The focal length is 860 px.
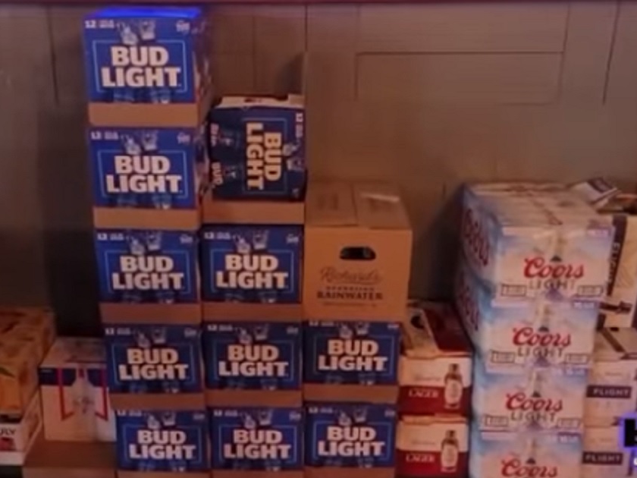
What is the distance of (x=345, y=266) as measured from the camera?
72.4 inches

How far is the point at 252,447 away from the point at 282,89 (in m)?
0.85

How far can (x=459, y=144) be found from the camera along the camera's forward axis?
2.12m

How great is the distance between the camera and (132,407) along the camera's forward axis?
6.26ft

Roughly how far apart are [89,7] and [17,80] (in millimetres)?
263

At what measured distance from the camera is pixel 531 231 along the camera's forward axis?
182cm

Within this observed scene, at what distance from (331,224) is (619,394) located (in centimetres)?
78

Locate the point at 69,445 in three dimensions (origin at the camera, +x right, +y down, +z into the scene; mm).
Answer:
(-611, 508, 2071)

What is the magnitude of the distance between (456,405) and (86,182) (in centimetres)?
106

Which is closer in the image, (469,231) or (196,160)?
(196,160)

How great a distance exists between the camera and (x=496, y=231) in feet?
6.05

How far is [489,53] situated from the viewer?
2.04 meters

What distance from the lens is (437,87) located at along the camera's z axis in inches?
81.5

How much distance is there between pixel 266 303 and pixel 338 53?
0.63 m

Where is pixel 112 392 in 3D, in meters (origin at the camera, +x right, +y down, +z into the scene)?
(-0.46, 0.34, 1.90)

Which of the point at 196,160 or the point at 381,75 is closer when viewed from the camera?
the point at 196,160

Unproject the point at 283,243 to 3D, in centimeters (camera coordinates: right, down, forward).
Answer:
(-7, 1, 180)

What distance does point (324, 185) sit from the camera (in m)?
2.11

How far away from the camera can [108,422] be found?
6.75ft

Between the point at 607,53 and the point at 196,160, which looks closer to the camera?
the point at 196,160

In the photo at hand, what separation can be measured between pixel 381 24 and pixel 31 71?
849 millimetres
